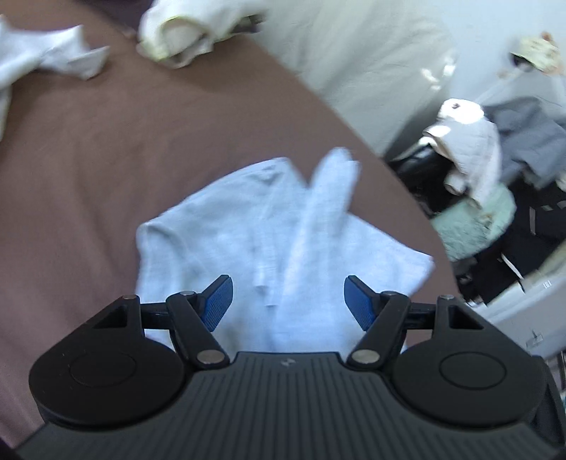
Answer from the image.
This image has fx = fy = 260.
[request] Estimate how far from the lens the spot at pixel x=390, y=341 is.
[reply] 6.7 cm
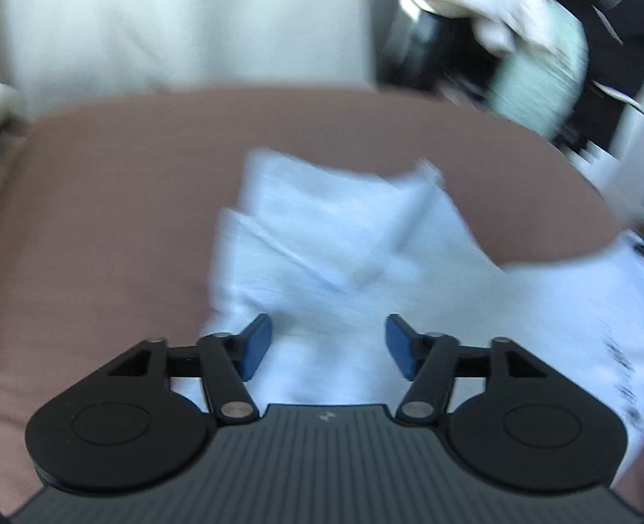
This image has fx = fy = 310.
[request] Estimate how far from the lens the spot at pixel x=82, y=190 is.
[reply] 24.4 cm
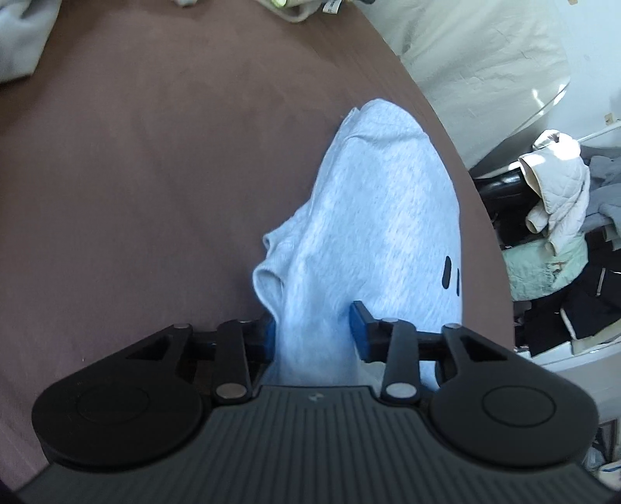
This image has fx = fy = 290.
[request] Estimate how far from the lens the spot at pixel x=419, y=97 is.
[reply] 58.5 cm
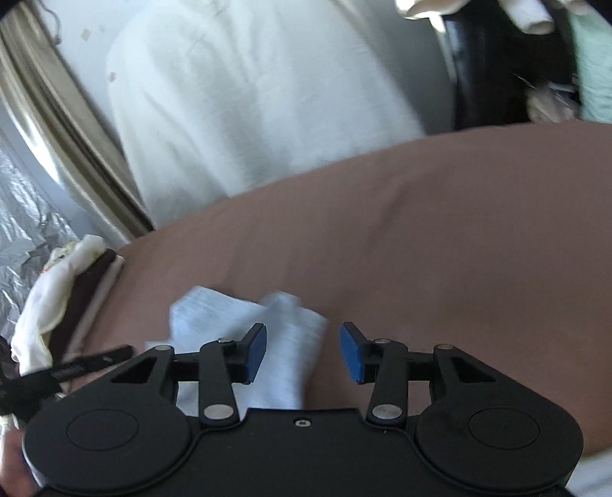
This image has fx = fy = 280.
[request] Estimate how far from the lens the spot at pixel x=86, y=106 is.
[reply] 91.4 cm
